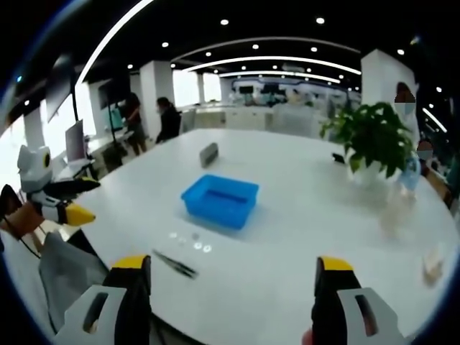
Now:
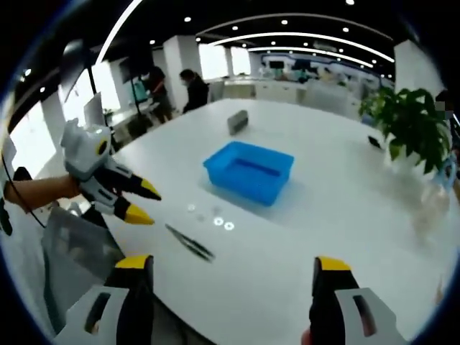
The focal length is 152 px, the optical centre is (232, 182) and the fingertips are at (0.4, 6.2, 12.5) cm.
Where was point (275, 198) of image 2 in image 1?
[244, 221]
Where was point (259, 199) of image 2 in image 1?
[231, 224]
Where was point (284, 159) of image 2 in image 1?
[250, 188]
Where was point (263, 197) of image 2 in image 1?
[234, 222]
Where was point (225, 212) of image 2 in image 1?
[203, 237]
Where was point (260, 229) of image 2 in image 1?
[234, 249]
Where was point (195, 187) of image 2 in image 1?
[175, 217]
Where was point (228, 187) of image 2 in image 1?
[203, 216]
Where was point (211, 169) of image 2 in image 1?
[188, 201]
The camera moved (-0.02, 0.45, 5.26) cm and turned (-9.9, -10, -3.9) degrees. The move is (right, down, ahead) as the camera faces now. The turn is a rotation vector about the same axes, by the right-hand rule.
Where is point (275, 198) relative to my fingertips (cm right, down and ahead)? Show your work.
In image 1: (244, 221)
Lens distortion: small
With the camera's turn undone = (244, 221) rotated by (9.9, 10, 3.9) degrees = (269, 196)
Shift in x = 269 − 275 = -6 px, too small to triangulate
Estimated depth ≈ 27.9 cm
Right of the camera ≈ 8.2 cm
Down from the camera ≈ 2.9 cm
Offset = (right, down, depth) − fingertips = (8.2, 2.9, 27.9) − (0.4, 6.2, 12.5) = (7.8, -3.3, 15.4) cm
Between the fingers? no
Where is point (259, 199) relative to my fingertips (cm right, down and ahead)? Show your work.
In image 1: (231, 224)
Lens distortion: small
With the camera's turn undone = (231, 224) rotated by (9.9, 10, 3.9) degrees = (255, 198)
Shift in x = 255 − 259 = -4 px, too small to triangulate
Estimated depth ≈ 29.0 cm
Right of the camera ≈ 5.3 cm
Down from the camera ≈ 3.3 cm
Offset = (right, down, depth) − fingertips = (5.3, 3.3, 29.0) − (0.4, 6.2, 12.5) = (4.9, -2.9, 16.5) cm
Between the fingers? no
